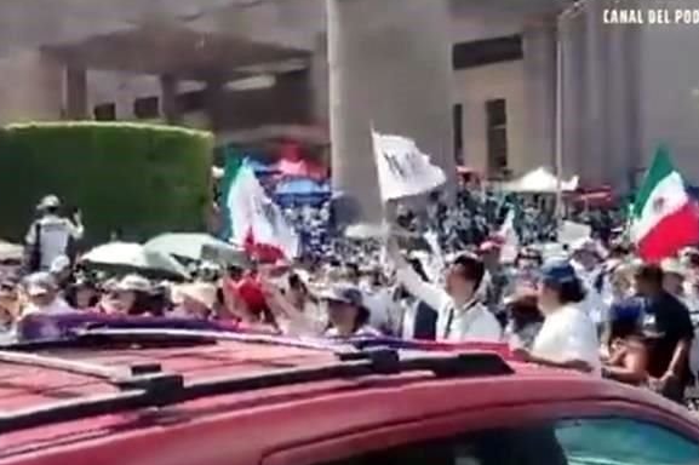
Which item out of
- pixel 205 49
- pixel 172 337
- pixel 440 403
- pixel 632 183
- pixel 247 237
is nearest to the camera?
pixel 440 403

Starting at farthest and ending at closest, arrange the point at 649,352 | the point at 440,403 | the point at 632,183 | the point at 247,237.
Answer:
the point at 632,183
the point at 247,237
the point at 649,352
the point at 440,403

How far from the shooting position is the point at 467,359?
309 centimetres

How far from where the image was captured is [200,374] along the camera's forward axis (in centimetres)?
298

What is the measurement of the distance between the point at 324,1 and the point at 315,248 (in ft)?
81.6

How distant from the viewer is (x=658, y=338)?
354 inches

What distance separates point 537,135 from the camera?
5224 centimetres

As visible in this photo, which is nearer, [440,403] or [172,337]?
[440,403]

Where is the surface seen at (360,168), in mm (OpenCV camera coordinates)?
(277, -1613, 41200)

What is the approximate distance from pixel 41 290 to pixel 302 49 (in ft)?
152

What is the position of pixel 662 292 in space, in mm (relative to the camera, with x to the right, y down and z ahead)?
(1759, 337, 9119)

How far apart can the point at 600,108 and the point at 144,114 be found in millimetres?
27213

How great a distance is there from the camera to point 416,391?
9.34ft

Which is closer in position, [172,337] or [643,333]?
[172,337]

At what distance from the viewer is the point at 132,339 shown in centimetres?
362

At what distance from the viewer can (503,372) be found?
3.11m

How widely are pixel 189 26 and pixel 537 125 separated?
11.7m

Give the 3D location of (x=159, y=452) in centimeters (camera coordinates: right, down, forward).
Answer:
(-28, 32, 235)

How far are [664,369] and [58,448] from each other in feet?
23.0

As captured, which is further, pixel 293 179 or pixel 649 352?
pixel 293 179

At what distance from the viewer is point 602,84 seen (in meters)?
49.3

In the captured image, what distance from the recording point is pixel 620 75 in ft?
162

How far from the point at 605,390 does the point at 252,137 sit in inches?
2419
